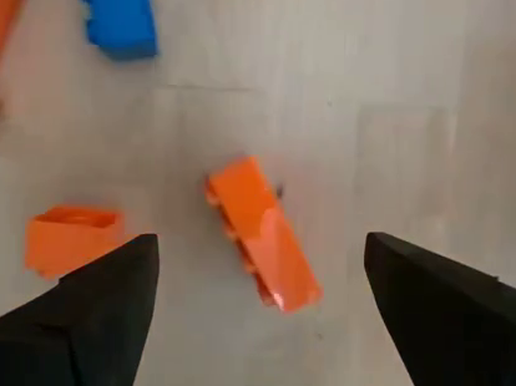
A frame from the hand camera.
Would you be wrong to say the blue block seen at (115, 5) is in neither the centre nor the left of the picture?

yes

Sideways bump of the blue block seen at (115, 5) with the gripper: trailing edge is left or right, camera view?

right

